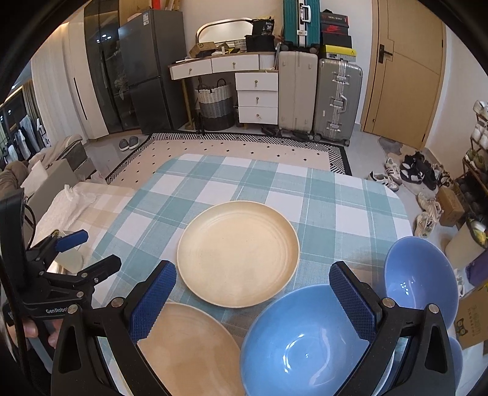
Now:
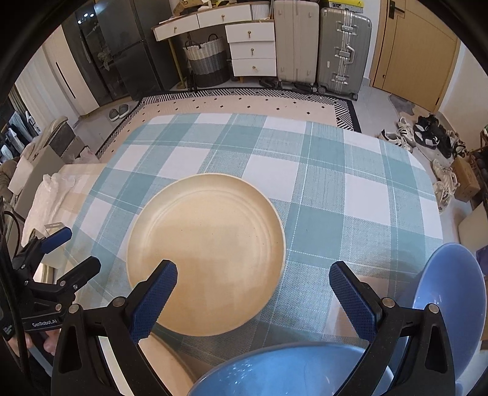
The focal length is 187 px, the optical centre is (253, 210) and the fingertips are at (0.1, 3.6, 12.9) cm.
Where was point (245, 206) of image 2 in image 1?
[270, 224]
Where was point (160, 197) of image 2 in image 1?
[204, 215]
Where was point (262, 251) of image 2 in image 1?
[281, 254]
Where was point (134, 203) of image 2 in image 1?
[176, 219]
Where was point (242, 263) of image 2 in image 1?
[265, 262]
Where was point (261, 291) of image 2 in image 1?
[281, 278]
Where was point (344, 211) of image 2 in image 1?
[335, 228]
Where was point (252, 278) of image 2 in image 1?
[273, 272]
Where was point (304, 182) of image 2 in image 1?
[307, 210]
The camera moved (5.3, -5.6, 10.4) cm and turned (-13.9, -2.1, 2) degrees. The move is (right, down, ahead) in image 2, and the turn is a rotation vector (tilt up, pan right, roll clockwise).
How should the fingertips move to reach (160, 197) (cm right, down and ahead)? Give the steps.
Same point in image 1: (204, 215)
Lens distortion: too large to triangulate
Estimated depth: about 25.3 cm
Right of the camera: about -13.7 cm
Down from the camera: about -1.9 cm
Offset = (right, down, depth) - fingertips = (-13.7, -1.9, 25.3) - (0.1, 3.6, 12.9) = (-13.8, -5.5, 12.4) cm
Would closing now pinch that exact spot? no
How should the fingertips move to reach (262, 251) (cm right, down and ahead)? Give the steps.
Same point in image 1: (281, 254)
Lens distortion: small
Corrected for the turn = (281, 254) rotated by (13.9, 2.1, -2) degrees = (288, 207)
Parallax in y = 207 - 251 = -44 px
Pixels from centre = 207 - 210 = -3 px
Depth = (focal length * move down - pixels from centre * move ahead) / parallax = (187 * (-5.6) - (-3) * 10.4) / (-44) = (-1047.2 - (-31.2)) / (-44) = -1016 / (-44) = 23.1 cm
Right of the camera = (x - centre x) * depth / focal length = (262 - 253) * 23.1 / 187 = 1.1 cm
Down from the camera = (y - centre y) * depth / focal length = (251 - 210) * 23.1 / 187 = 5.1 cm
Offset = (right, down, depth) - fingertips = (1.1, 5.1, 23.1) - (0.1, 3.6, 12.9) = (1.0, 1.5, 10.2) cm
Would closing now pinch that exact spot? no
